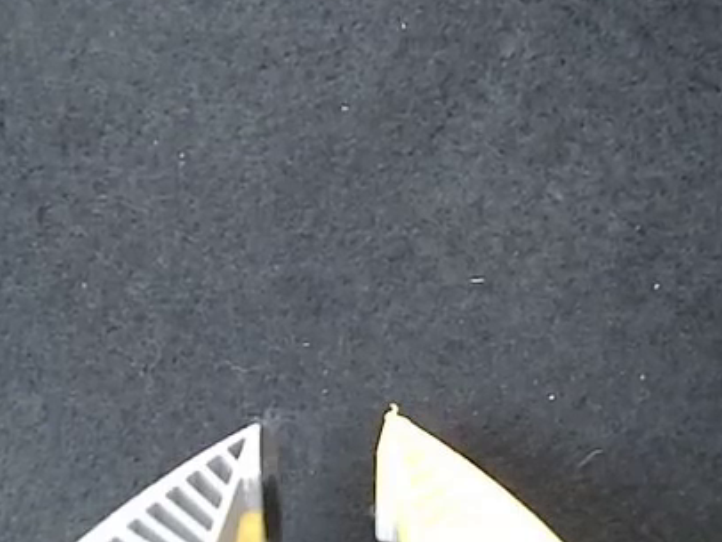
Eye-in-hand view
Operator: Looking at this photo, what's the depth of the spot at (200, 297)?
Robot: Approximately 15.4cm.
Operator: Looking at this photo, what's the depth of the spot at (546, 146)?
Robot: Approximately 16.1cm.
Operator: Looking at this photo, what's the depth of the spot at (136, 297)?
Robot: Approximately 15.4cm.
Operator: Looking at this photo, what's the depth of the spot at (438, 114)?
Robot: Approximately 16.3cm.
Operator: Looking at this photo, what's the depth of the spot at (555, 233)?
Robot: Approximately 15.7cm.
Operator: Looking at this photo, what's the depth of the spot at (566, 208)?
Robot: Approximately 15.8cm.
